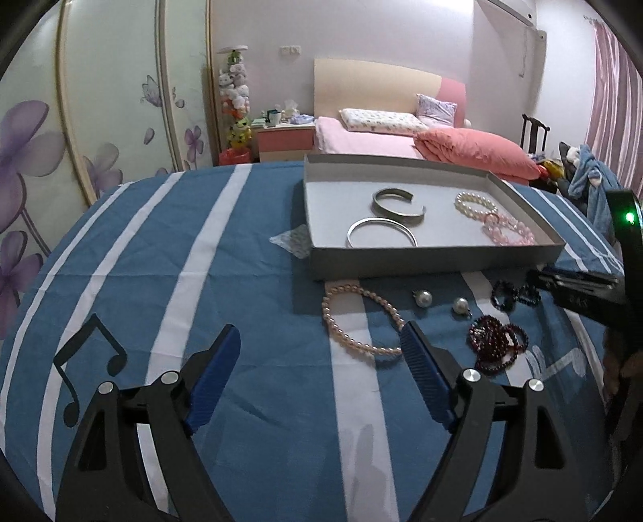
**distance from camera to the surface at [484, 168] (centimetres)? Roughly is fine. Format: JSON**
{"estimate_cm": 101}

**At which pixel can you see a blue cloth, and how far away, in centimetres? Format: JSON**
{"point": [249, 257], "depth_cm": 21}

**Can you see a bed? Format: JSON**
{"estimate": true}

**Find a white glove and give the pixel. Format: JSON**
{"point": null}

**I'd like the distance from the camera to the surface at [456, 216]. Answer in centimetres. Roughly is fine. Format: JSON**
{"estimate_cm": 28}

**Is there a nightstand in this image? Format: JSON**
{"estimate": true}

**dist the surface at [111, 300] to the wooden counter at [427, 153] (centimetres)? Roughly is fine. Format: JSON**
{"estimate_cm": null}

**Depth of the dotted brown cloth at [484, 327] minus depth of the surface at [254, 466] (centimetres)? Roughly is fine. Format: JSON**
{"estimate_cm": null}

